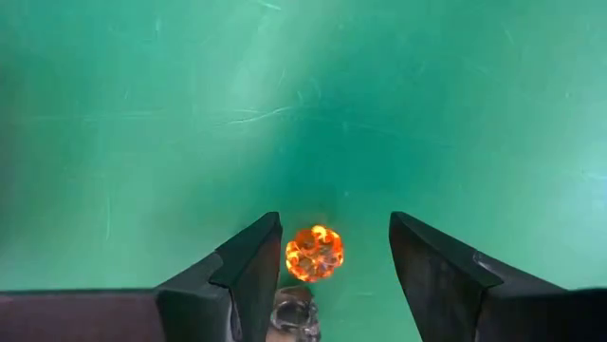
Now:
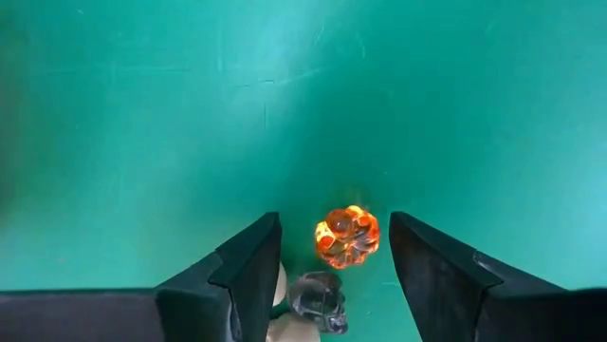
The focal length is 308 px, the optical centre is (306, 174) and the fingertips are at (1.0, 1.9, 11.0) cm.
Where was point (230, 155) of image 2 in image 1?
[205, 183]
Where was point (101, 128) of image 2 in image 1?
[89, 166]
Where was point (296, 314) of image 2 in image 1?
[274, 328]
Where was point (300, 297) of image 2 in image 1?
[276, 311]
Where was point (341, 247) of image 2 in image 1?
[310, 263]
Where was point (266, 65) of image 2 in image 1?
[234, 105]
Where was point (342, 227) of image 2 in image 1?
[309, 245]
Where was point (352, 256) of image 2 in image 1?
[320, 270]
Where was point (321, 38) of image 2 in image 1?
[281, 82]
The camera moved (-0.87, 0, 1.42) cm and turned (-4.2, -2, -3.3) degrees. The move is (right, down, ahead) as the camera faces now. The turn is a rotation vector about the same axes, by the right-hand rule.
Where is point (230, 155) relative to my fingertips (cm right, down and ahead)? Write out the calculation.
In image 1: (205, 183)
Lens distortion: small, but there's too little parallax to triangulate reliably
Depth ≈ 11.5 cm
Right of the camera = (x − centre x) × depth ÷ focal length = (230 − 306) × 11.5 ÷ 308 = -2.8 cm
Down from the camera = (y − centre y) × depth ÷ focal length = (155 − 174) × 11.5 ÷ 308 = -0.7 cm
Offset = (right, down, depth) − fingertips = (-2.8, -0.7, 11.5) − (1.0, 1.9, 11.0) = (-3.8, -2.6, 0.5) cm
Between the fingers? no
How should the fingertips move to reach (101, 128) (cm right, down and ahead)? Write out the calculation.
In image 1: (89, 166)
Lens distortion: small
Corrected for the turn = (89, 166) rotated by (4.2, 2, 3.3) degrees = (105, 132)
Parallax in x = 105 − 101 = 4 px, too small to triangulate
Depth ≈ 11.5 cm
Right of the camera = (x − centre x) × depth ÷ focal length = (101 − 306) × 11.5 ÷ 308 = -7.7 cm
Down from the camera = (y − centre y) × depth ÷ focal length = (128 − 174) × 11.5 ÷ 308 = -1.7 cm
Offset = (right, down, depth) − fingertips = (-7.7, -1.7, 11.5) − (1.0, 1.9, 11.0) = (-8.7, -3.6, 0.5) cm
Between the fingers? no
